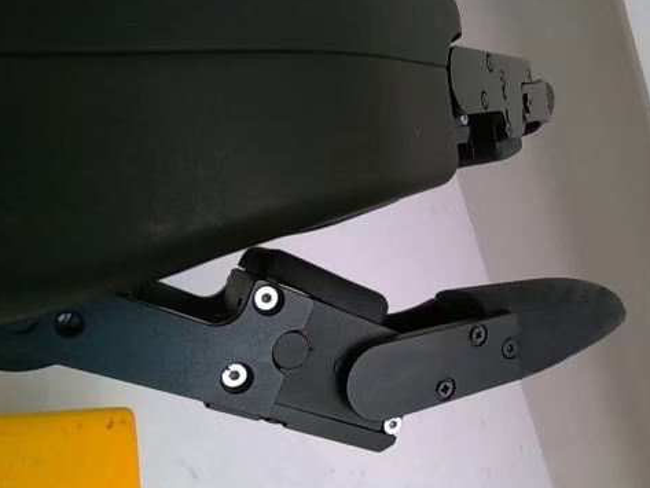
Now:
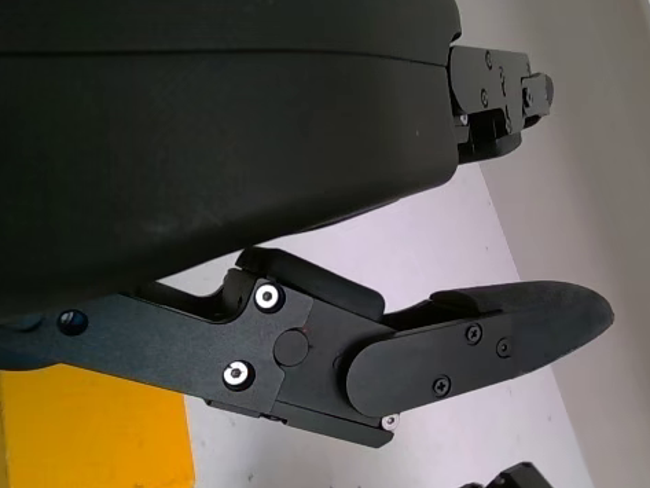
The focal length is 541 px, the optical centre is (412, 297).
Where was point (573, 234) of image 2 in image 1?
[551, 266]
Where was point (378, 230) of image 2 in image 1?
[355, 262]
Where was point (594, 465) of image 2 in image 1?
out of view
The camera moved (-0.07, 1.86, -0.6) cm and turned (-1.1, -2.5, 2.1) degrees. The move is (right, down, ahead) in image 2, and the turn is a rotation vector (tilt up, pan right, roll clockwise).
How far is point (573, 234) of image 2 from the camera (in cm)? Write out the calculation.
Same point in image 1: (551, 266)
Lens distortion: small
With the camera's turn undone = (551, 266) rotated by (1.1, 2.5, -2.1) degrees = (575, 250)
Shift in y = 250 - 234 = 16 px
Pixels from centre = 250 - 297 = -47 px
Depth = (focal length * move down - pixels from centre * move ahead) / shift = (541 * 1.86 - (-47) * (-0.6)) / 16 = (1006.26 - 28.2) / 16 = 978.06 / 16 = 61.1 cm
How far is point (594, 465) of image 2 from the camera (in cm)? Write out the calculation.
Same point in image 1: out of view, so can't triangulate
Estimated depth ~ 69.2 cm
